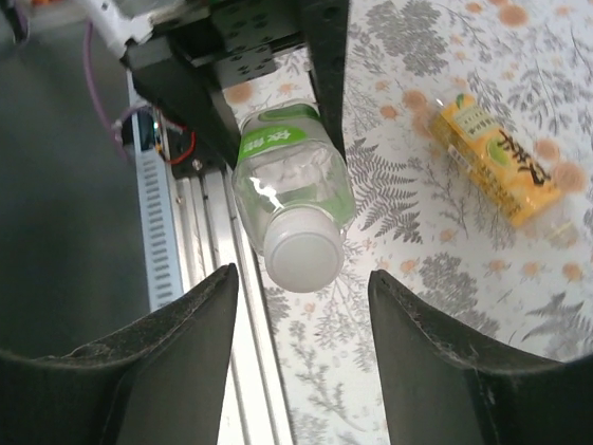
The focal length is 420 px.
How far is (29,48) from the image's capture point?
68.4 cm

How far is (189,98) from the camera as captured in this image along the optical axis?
0.209 m

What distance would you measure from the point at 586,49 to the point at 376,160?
1.078ft

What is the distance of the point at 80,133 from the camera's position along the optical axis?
601 millimetres

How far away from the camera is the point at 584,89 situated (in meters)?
0.522

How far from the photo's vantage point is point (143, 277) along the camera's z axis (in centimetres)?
50.3

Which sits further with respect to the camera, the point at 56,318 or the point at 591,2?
the point at 591,2

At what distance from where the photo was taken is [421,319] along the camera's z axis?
0.094m

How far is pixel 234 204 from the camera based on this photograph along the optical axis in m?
0.526

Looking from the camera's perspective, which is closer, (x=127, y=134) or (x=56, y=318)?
(x=56, y=318)

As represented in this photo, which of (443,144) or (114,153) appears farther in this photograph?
(114,153)

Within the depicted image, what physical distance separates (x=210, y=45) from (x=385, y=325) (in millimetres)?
171

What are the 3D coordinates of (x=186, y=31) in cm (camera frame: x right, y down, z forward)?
(-5.2, -9.1, 19.8)

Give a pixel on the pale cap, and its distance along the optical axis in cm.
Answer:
(303, 260), 16.4 cm

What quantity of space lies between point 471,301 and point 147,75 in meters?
0.392

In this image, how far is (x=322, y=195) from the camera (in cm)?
19.0

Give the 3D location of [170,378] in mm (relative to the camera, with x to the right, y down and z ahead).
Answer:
(-23, 29, 77)

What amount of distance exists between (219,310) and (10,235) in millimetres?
559
